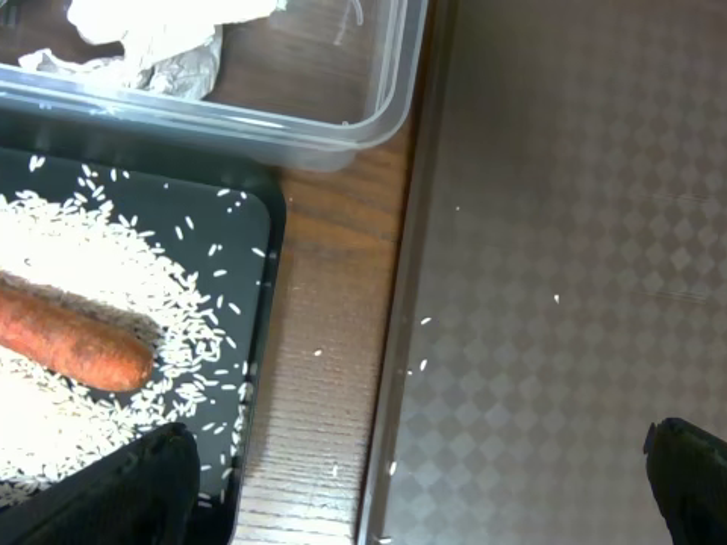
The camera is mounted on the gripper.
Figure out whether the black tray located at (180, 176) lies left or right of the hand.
Left

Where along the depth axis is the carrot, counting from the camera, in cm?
Approximately 21.1 centimeters

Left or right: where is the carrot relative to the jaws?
Left

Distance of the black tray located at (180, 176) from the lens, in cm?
Approximately 24.5 centimeters

